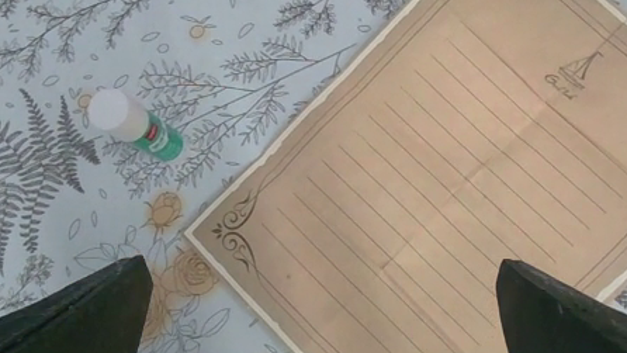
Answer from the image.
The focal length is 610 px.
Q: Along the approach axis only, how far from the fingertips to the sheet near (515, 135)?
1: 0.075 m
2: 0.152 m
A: 2
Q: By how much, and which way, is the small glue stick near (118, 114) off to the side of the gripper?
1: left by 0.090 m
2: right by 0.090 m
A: 1
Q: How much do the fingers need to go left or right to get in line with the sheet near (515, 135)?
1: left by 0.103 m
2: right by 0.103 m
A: 2
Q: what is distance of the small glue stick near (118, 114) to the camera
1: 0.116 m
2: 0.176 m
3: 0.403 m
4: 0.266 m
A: 4
